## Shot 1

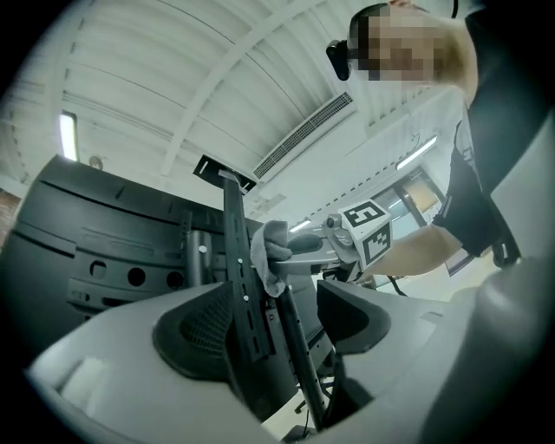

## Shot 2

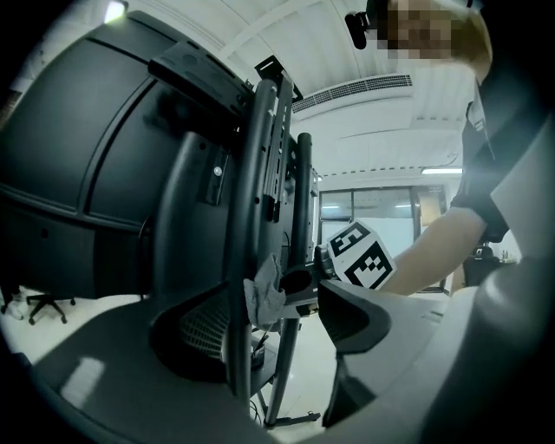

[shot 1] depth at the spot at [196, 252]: 20.4 centimetres
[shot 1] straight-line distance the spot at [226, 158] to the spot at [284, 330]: 177.2 centimetres
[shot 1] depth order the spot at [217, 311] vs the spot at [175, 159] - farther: the spot at [175, 159]
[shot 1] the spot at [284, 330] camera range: 27.5 centimetres
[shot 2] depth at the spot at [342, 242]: 16.2 centimetres
